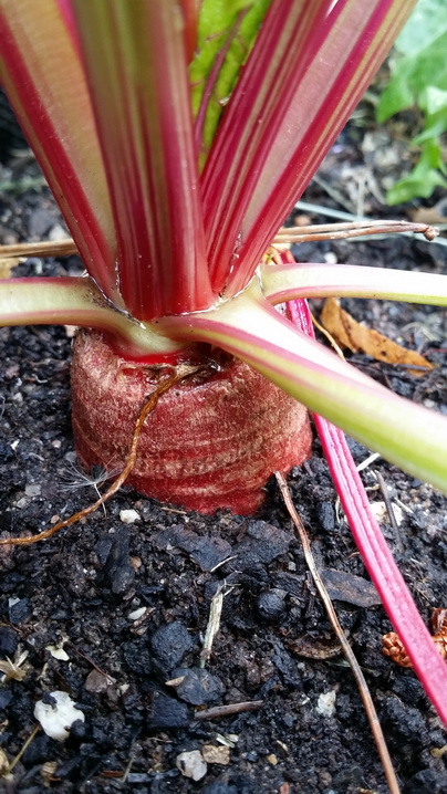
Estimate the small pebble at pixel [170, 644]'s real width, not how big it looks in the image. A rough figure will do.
1 centimetre.
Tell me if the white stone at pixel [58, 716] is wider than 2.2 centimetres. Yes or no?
No.
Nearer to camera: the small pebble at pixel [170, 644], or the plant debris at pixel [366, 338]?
The small pebble.
